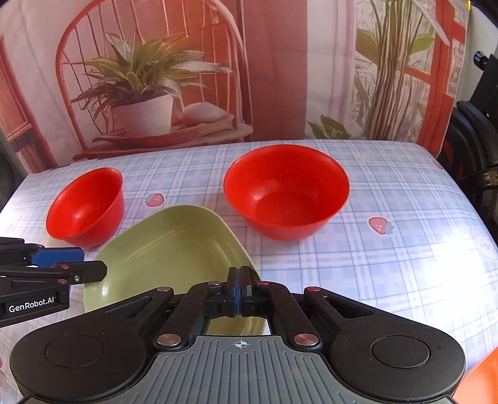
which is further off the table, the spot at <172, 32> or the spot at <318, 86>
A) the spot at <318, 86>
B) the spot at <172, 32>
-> B
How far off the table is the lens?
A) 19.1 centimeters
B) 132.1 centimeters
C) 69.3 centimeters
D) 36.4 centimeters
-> A
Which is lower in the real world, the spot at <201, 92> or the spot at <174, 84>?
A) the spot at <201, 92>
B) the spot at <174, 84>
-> A
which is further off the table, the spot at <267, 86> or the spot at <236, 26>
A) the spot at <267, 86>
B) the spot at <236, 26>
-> B
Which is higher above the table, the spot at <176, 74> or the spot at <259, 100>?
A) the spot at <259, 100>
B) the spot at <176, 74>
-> B
